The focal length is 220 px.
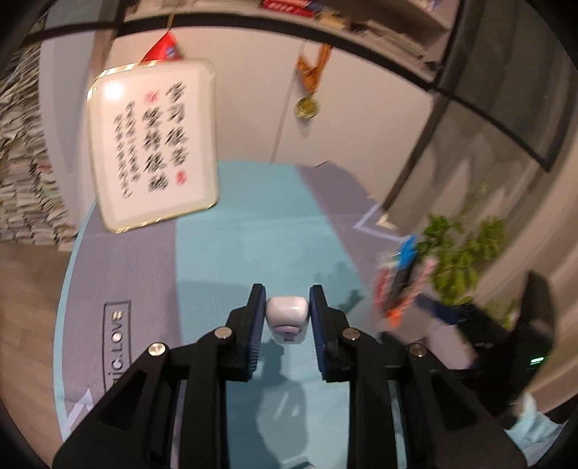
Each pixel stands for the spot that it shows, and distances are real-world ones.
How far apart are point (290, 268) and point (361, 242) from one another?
0.14 metres

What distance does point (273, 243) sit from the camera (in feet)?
1.05

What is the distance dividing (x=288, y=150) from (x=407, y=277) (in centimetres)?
56.8

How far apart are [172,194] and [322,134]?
1.677 ft

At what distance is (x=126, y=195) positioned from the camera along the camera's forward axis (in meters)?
0.25

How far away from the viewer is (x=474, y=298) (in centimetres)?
56.0

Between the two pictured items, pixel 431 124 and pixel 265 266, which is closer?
pixel 265 266

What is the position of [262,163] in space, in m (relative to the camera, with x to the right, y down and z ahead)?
(-0.061, -0.161, 0.475)

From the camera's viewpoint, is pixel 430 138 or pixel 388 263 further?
pixel 430 138

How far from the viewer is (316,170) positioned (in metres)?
0.51

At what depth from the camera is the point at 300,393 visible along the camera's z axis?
0.18m

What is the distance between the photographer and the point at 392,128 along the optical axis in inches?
25.88

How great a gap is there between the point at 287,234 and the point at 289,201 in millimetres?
84

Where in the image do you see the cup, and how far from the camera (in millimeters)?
(397, 289), 190 millimeters

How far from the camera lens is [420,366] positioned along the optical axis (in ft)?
0.18

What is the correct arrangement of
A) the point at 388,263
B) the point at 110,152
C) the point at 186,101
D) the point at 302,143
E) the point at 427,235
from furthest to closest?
1. the point at 302,143
2. the point at 427,235
3. the point at 186,101
4. the point at 110,152
5. the point at 388,263

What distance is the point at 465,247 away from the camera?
22.24 inches

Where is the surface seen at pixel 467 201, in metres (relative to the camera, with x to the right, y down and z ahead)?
(0.640, -0.125, 0.602)
